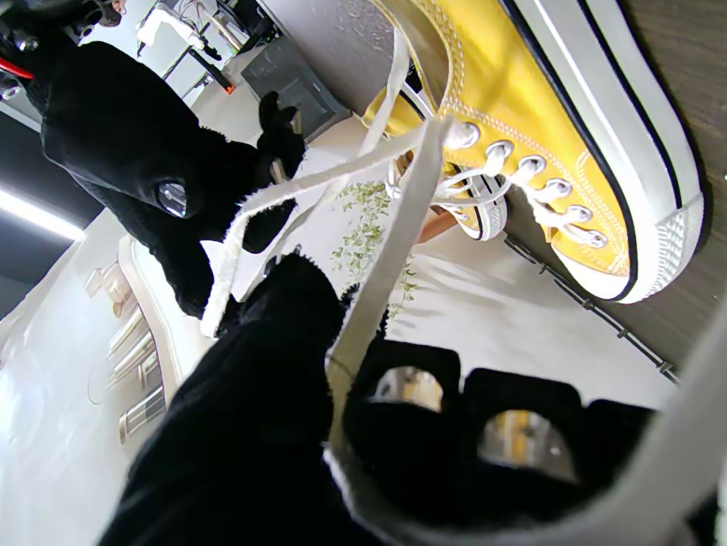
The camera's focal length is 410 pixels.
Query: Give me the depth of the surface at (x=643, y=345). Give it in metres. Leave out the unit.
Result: 0.400
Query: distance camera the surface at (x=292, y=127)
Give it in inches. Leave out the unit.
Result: 10.0
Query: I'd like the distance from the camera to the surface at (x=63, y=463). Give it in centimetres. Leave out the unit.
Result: 71.1
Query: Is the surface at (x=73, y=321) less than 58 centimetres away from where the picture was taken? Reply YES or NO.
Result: NO
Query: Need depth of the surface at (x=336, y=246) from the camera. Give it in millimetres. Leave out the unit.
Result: 646
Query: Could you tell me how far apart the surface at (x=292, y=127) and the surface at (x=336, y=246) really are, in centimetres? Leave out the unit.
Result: 39.5
